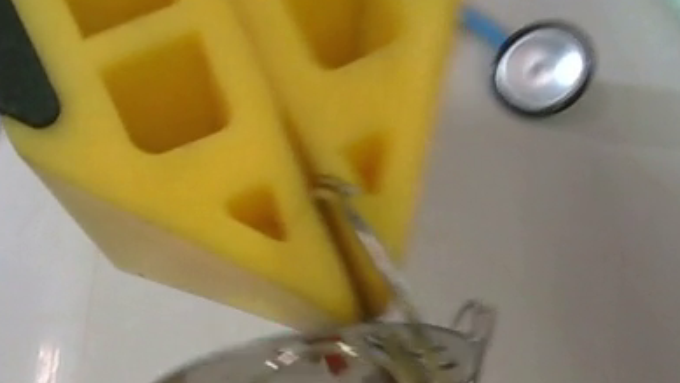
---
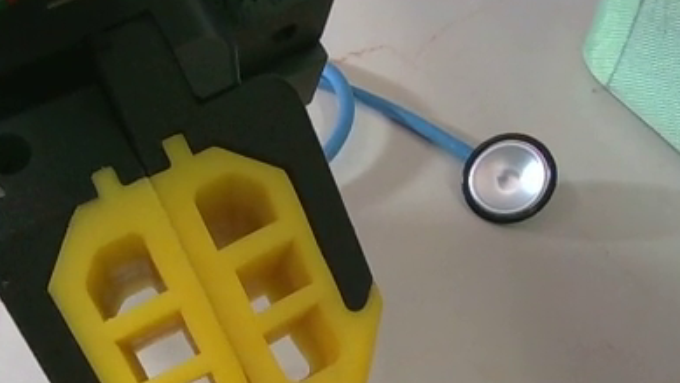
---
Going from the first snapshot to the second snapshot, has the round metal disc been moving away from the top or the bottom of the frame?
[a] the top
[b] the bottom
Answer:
a
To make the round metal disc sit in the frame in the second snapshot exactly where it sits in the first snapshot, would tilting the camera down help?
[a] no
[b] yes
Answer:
b
